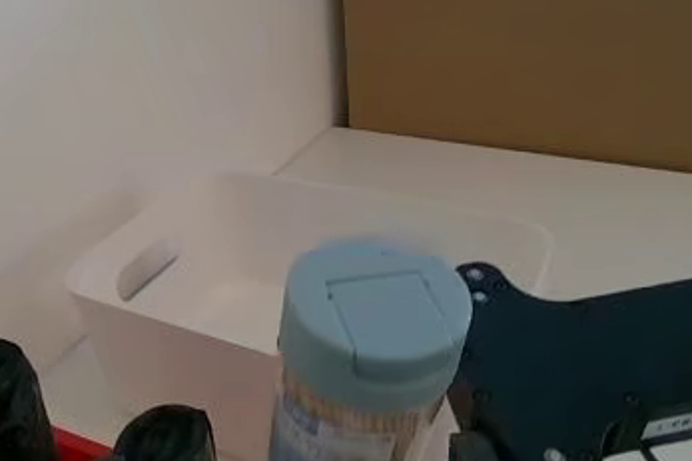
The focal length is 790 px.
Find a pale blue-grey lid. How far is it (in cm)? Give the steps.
Position in the image: (375, 322)
Edge pixels: (285, 301), (462, 350)
Size in the image = √((462 - 285)² + (350 - 301)²) = 184 px
True size ≈ 4.5 cm
Distance from the camera = focal length × true size / size in the image = 790 × 4.5 / 184 = 19.3 cm
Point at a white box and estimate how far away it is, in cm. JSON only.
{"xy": [180, 294], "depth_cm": 65.2}
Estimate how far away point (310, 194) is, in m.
0.624
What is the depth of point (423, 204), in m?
0.580
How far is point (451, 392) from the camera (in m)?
0.245
